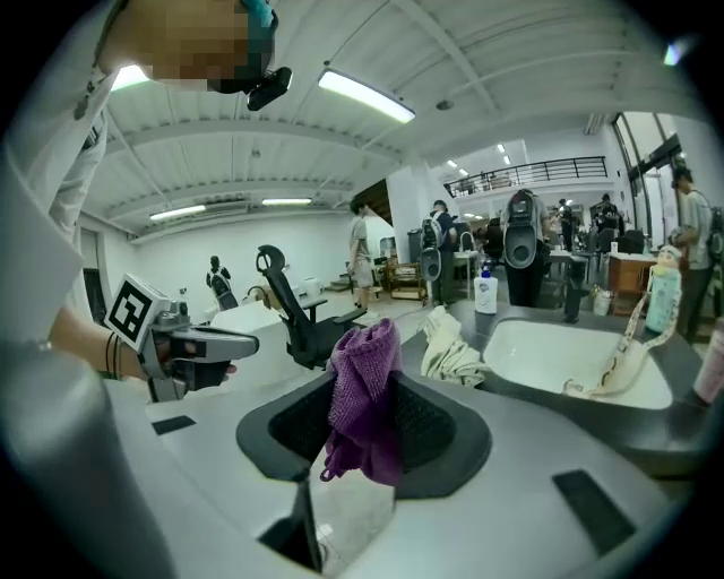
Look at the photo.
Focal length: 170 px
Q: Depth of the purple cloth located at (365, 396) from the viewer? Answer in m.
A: 0.09 m.
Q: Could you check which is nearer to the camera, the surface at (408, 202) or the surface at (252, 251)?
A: The surface at (408, 202).
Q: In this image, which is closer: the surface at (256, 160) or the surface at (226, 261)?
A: The surface at (256, 160).
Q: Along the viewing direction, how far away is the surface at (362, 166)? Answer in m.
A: 3.25 m.
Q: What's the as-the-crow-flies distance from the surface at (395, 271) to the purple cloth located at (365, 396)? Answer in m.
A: 3.58 m.
